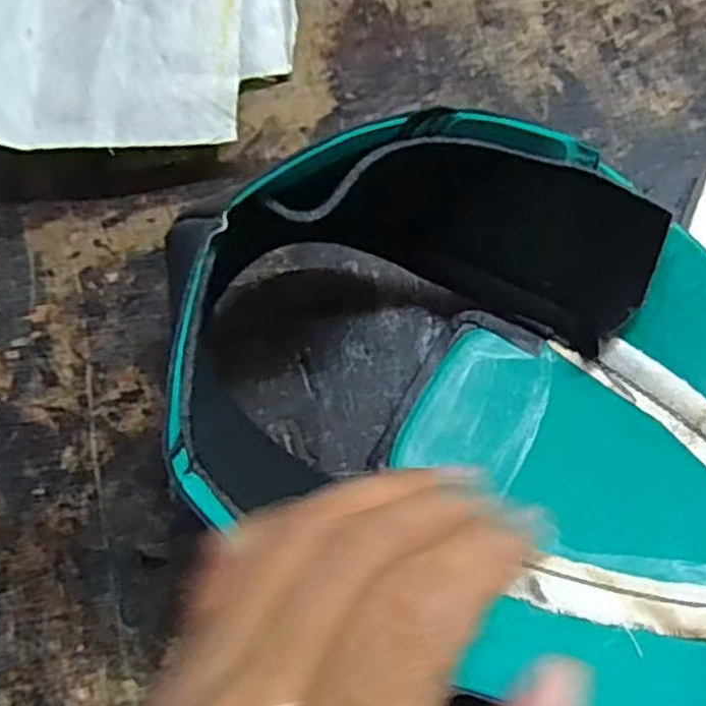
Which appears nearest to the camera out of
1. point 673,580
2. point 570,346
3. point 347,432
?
point 673,580

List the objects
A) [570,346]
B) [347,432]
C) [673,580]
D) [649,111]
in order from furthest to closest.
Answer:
[649,111] > [347,432] > [570,346] > [673,580]

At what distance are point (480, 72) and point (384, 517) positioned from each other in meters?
0.288

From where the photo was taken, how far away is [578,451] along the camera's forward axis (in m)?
0.267

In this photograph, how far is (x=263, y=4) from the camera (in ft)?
1.201

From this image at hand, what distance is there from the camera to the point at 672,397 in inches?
10.25

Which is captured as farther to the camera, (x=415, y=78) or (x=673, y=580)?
(x=415, y=78)

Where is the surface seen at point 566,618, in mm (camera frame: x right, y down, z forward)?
(73, 91, 235)

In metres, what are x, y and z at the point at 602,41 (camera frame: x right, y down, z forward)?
(0.124, -0.151, 0.362)

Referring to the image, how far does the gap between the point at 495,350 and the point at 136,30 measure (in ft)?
0.653

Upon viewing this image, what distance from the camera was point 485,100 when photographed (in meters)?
0.360

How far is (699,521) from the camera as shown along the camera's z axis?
243 mm

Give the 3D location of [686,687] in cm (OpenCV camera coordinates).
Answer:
(10.9, 11.0, 21.6)

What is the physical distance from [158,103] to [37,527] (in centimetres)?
18.1

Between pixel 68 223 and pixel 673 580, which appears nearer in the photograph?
pixel 673 580

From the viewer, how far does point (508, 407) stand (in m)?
0.281

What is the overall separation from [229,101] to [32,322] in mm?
128

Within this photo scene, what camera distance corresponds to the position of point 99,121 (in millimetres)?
342

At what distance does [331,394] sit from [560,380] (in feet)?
0.322

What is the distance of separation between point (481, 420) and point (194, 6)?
207 mm

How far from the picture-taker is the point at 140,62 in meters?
0.339

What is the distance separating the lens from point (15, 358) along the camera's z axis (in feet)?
1.136
